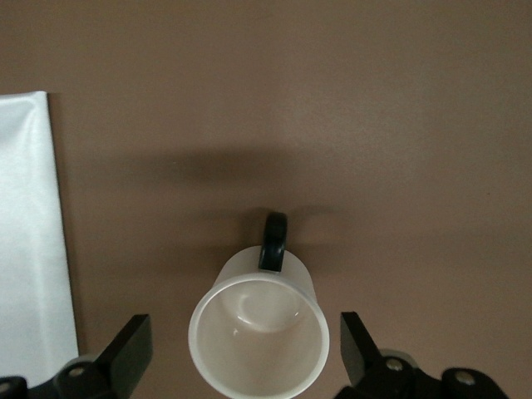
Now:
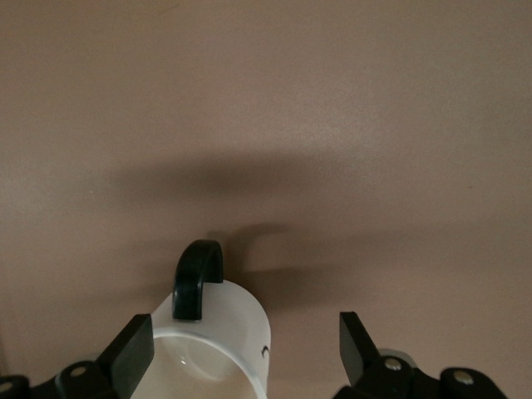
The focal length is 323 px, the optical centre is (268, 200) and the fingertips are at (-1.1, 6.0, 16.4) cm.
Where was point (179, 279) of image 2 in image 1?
[267, 241]
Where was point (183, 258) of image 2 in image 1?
[267, 223]
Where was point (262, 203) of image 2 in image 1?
[318, 188]
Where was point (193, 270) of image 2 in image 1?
[276, 234]
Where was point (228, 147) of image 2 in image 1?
[296, 138]
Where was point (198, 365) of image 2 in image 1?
[252, 318]
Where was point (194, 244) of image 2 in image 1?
[272, 214]
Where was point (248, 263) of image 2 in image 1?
[301, 236]
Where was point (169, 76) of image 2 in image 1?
[255, 73]
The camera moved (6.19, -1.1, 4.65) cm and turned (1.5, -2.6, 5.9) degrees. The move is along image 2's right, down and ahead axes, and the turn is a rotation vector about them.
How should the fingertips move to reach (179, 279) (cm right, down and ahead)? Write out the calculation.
Same point in image 1: (267, 241)
Lens distortion: small
Without the rotation = (267, 241) rotated by (-1.5, 2.6, -5.9) degrees = (286, 249)
Shift in x = 286 − 179 = 107 px
Pixels from centre = 286 − 268 = 18 px
Depth = (focal length × move right − pixels from centre × move ahead) / shift = (323 × 6.19 − 18 × 4.65) / 107 = (1999.37 − 83.7) / 107 = 1915.67 / 107 = 17.9 cm
Right of the camera = (x − centre x) × depth / focal length = (179 − 268) × 17.9 / 323 = -4.9 cm
Down from the camera = (y − centre y) × depth / focal length = (279 − 200) × 17.9 / 323 = 4.4 cm
Offset = (right, down, depth) − fingertips = (-4.9, 4.4, 17.9) − (-1.1, 6.0, 16.4) = (-3.8, -1.6, 1.5) cm
Would the fingertips close on that exact spot? no
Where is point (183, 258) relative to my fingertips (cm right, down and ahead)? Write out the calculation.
Same point in image 1: (267, 223)
Lens distortion: small
Without the rotation = (267, 223) rotated by (-1.5, 2.6, -5.9) degrees = (284, 231)
Shift in x = 284 − 183 = 101 px
Pixels from centre = 284 − 268 = 16 px
Depth = (focal length × move right − pixels from centre × move ahead) / shift = (323 × 6.19 − 16 × 4.65) / 101 = (1999.37 − 74.4) / 101 = 1924.97 / 101 = 19.1 cm
Right of the camera = (x − centre x) × depth / focal length = (183 − 268) × 19.1 / 323 = -5.0 cm
Down from the camera = (y − centre y) × depth / focal length = (258 − 200) × 19.1 / 323 = 3.4 cm
Offset = (right, down, depth) − fingertips = (-5.0, 3.4, 19.1) − (-1.1, 6.0, 16.4) = (-3.9, -2.6, 2.7) cm
Would the fingertips close on that exact spot? no
